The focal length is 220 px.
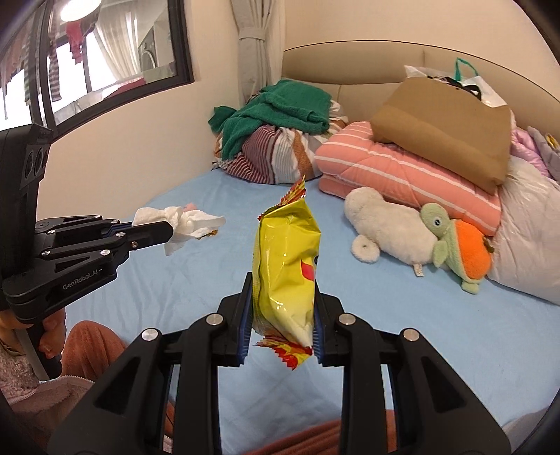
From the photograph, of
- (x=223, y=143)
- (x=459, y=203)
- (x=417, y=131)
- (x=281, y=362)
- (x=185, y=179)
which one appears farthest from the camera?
(x=185, y=179)

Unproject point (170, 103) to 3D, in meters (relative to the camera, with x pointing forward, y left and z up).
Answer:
(0.789, 0.508, 0.567)

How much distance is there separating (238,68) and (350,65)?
0.60 meters

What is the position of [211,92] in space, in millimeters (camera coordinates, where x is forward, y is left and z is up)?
(916, 351, 685)

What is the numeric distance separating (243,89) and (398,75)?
0.81 meters

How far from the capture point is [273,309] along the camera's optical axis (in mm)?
79

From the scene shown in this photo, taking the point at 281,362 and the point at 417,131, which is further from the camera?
the point at 417,131

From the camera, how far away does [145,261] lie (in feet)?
1.84

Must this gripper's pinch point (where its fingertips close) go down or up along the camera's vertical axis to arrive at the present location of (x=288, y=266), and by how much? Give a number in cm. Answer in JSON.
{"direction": "up", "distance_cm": 2.0}

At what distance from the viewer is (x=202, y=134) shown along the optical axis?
0.98 meters

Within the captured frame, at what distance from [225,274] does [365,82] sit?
1.05 meters

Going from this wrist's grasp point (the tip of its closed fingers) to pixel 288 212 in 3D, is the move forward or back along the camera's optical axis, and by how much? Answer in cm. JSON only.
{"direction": "back", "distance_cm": 3.3}

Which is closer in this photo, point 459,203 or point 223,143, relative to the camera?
point 459,203

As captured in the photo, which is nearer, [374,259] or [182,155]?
[374,259]

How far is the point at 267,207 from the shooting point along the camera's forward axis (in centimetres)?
72.0

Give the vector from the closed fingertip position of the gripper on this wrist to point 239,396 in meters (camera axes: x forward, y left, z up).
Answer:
(0.146, 0.070, -0.252)

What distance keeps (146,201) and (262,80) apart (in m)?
0.87

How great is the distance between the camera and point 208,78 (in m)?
0.86

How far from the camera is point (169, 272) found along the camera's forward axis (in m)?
0.52

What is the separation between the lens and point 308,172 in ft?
2.63

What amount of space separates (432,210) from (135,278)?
81.4cm

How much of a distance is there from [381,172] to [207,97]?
905 mm

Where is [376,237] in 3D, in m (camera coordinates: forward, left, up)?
(0.477, -0.230, -0.027)

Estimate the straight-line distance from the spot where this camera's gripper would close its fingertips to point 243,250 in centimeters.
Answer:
44.8

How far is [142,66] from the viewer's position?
2.543ft

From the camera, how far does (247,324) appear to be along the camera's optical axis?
0.08m

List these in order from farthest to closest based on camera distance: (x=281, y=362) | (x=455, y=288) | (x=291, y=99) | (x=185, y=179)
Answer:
(x=185, y=179), (x=291, y=99), (x=455, y=288), (x=281, y=362)
